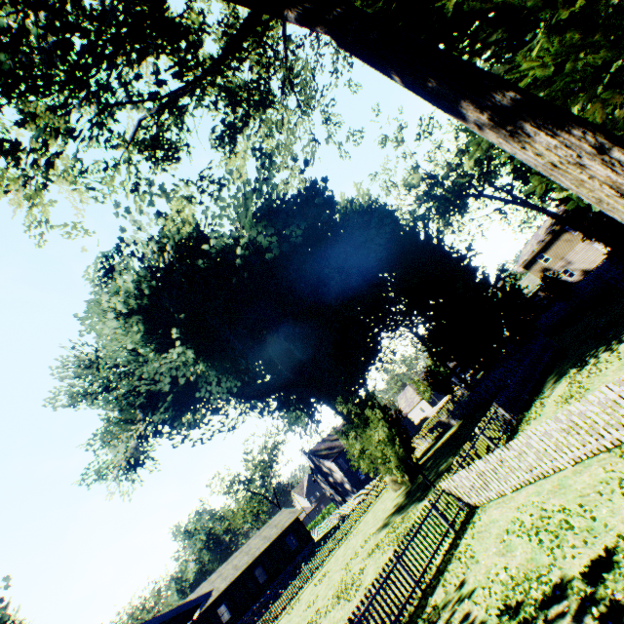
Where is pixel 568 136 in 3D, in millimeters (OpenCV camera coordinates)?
(2914, -1985, 3539)

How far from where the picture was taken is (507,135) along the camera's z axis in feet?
13.0

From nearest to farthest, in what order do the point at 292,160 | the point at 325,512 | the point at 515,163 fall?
the point at 515,163, the point at 292,160, the point at 325,512

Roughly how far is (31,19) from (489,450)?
19.8m

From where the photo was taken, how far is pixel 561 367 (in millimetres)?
17609

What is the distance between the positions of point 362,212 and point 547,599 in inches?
1266

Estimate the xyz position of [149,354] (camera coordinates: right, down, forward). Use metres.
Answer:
(-11.46, 2.99, 22.02)

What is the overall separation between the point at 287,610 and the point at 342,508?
21.3 metres

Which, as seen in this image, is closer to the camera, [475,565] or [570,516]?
[570,516]

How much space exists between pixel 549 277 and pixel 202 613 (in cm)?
5159

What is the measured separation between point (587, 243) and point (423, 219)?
25.0m

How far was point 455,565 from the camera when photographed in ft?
31.9

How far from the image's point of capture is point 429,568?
10.6 meters

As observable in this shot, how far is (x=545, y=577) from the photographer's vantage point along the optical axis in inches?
255

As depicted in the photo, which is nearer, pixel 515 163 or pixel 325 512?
pixel 515 163

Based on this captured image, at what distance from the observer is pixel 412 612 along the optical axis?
9.52m

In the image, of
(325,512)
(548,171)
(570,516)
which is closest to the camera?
(548,171)

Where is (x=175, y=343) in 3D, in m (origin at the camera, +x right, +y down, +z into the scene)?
(-9.30, 2.15, 21.17)

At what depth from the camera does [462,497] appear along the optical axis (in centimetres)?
1205

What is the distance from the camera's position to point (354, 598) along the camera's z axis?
48.2ft

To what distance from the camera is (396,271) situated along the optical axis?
1193 inches

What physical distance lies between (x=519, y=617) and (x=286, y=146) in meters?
14.4
